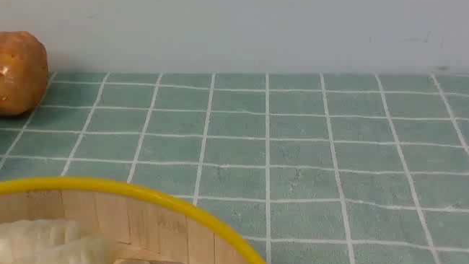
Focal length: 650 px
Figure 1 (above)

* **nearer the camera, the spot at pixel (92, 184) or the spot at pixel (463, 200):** spot at pixel (92, 184)
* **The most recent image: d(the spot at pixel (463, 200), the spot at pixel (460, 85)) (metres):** 0.17
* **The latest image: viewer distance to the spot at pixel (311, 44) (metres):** 0.59
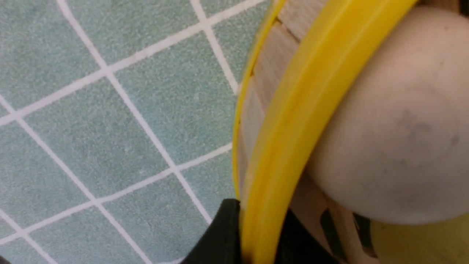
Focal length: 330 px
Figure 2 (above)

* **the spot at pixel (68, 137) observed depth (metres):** 0.13
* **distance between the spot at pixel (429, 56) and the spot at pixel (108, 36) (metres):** 0.10
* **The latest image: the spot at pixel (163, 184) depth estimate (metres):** 0.15
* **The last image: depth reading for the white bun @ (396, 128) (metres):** 0.07
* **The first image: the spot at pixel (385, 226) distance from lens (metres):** 0.41
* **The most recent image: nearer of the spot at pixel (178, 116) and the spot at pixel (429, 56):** spot at pixel (429, 56)
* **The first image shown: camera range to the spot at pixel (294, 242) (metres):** 0.40
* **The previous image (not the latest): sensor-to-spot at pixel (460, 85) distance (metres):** 0.58
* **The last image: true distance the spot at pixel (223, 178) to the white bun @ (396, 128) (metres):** 0.09
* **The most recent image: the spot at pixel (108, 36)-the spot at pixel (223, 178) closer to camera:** spot at pixel (108, 36)
